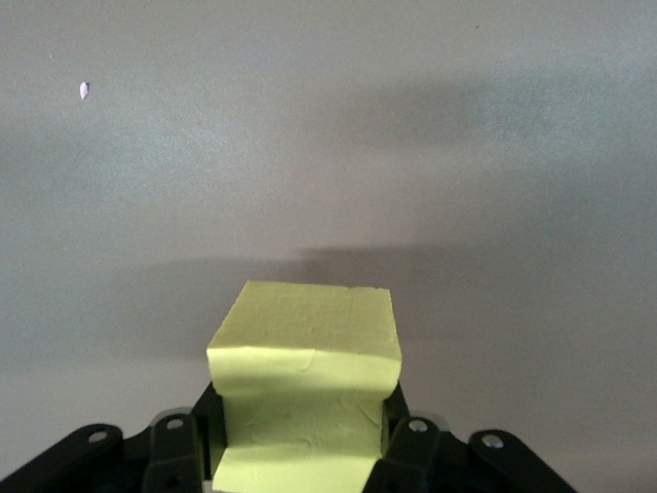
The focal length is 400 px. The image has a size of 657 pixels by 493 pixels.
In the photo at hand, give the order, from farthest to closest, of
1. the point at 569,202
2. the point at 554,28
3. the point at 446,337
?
the point at 446,337
the point at 569,202
the point at 554,28

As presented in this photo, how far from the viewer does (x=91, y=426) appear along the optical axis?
0.107 m

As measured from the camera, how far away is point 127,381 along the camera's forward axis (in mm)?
265

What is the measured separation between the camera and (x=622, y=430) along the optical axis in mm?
274

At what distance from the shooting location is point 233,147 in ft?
0.724

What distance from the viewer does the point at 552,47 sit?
0.674ft

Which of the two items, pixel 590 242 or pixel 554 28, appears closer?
pixel 554 28

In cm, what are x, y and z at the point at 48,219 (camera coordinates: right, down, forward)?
(-16.7, -1.9, 23.3)

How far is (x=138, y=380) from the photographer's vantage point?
0.264 m

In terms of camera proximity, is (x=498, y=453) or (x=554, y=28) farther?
(x=554, y=28)

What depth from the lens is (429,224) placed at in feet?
0.763

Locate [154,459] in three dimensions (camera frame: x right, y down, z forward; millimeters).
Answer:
(-42, 50, 94)

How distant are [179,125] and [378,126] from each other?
0.109 metres

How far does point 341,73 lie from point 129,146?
12.3 centimetres

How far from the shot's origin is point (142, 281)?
0.800ft

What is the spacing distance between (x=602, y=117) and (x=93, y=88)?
0.276 metres

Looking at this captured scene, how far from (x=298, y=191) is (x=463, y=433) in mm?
202

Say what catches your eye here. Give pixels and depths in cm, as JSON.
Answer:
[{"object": "small yellow matte foam cube", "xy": [305, 395], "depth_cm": 12.9}]
